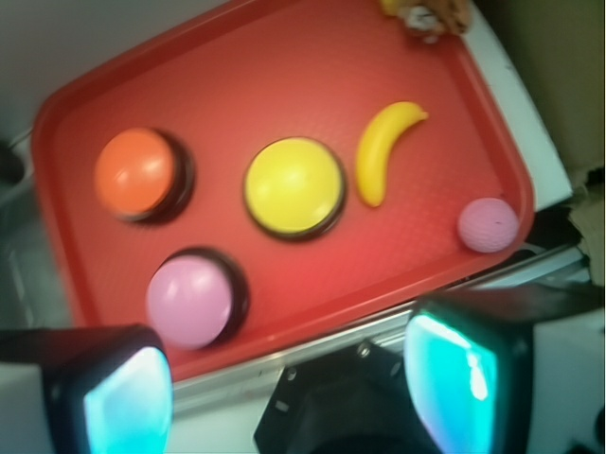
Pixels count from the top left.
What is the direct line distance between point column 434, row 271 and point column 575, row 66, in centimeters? 19.8 cm
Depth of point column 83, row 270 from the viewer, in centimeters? 28.9 cm
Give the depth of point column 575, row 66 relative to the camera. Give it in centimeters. 21.4 cm
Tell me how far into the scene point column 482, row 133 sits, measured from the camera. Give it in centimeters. 25.5 cm
